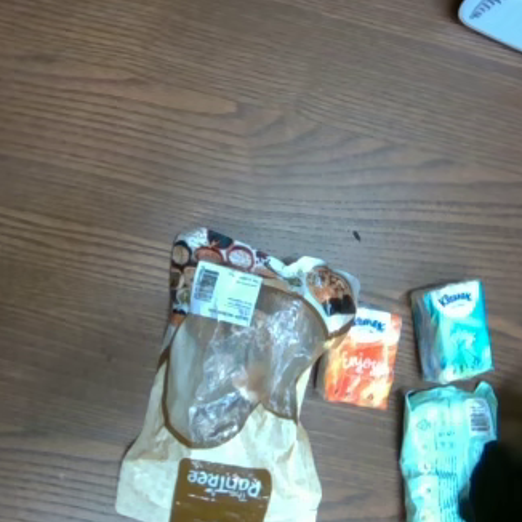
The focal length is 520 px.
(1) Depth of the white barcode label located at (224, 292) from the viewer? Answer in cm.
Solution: Roughly 37.8 centimetres.
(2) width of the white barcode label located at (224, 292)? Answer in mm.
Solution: I'd put it at 48 millimetres.
